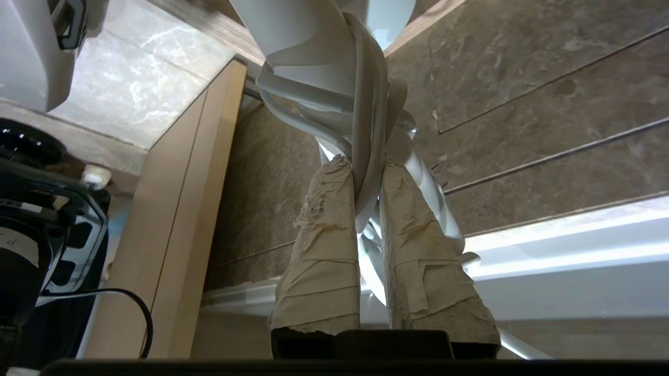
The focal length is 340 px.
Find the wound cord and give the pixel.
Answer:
[366, 104]

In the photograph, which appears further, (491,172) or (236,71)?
(236,71)

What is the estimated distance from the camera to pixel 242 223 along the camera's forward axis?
79.1 centimetres

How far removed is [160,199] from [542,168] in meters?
0.92

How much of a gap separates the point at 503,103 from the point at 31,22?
73.1 centimetres

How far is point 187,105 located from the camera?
3.559ft

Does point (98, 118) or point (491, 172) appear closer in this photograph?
point (491, 172)

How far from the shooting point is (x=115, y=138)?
1216mm

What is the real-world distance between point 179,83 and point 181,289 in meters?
0.66

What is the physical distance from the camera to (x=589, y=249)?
0.32 metres

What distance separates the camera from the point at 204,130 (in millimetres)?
859

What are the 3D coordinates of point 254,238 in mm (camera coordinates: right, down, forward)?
(-173, 105, 720)

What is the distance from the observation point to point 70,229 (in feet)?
1.03

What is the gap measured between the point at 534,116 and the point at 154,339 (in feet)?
2.34

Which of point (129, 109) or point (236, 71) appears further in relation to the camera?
point (129, 109)

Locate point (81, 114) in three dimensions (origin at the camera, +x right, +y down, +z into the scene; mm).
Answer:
(-857, -253, 1120)

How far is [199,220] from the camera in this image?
68.9 centimetres

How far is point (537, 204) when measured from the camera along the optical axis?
0.32m
